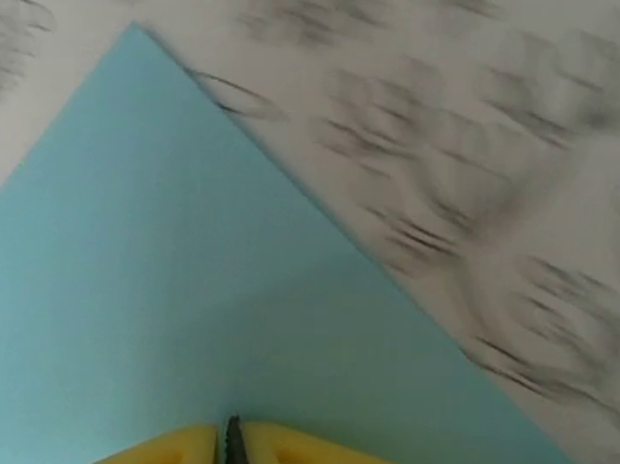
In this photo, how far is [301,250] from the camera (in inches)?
3.39

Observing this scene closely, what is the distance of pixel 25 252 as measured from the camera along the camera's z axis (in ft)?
0.307

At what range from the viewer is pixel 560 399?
0.279 feet

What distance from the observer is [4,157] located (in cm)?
9.1

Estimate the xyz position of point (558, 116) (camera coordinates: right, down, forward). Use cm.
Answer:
(2.7, -1.3, 7.8)

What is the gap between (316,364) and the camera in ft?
0.293

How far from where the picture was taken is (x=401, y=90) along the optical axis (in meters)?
0.080

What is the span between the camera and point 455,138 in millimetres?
80

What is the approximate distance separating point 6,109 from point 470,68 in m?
0.061

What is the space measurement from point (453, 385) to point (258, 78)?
4.5 cm

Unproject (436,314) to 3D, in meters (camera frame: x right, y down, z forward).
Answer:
(0.015, 0.010, 0.085)

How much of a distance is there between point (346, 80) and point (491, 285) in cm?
3.0

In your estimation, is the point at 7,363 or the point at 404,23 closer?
the point at 404,23

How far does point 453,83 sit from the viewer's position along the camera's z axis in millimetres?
79

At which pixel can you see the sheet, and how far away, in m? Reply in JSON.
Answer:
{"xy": [168, 302], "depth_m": 0.091}
